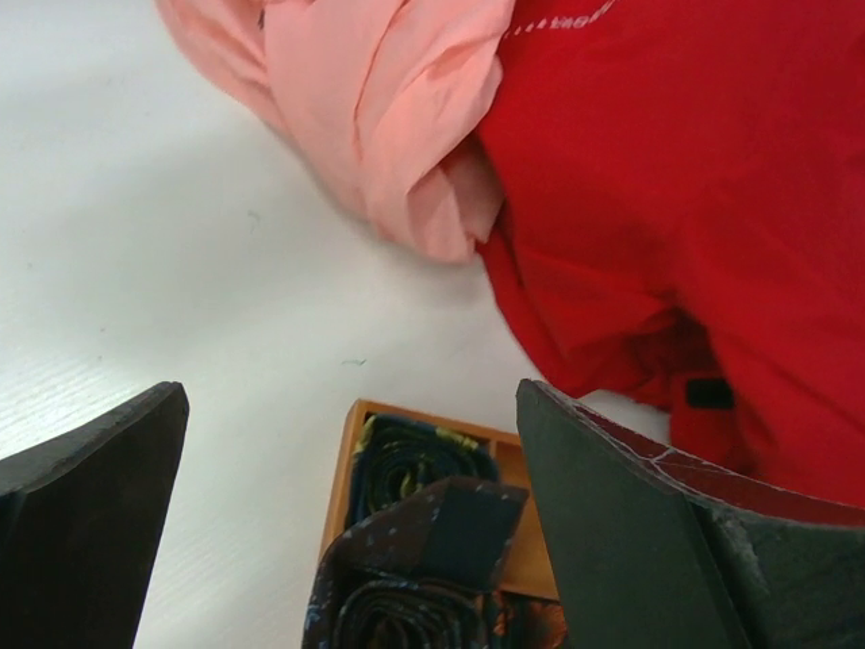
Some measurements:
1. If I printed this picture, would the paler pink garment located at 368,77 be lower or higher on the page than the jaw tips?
The paler pink garment located at 368,77 is higher in the picture.
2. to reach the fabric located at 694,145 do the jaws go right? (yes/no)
Yes.
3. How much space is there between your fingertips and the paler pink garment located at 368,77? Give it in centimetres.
roughly 29.9 centimetres
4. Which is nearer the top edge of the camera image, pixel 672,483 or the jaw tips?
The jaw tips are closer to the top edge than pixel 672,483.
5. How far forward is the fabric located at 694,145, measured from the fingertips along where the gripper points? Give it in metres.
I'd say 0.199 metres.
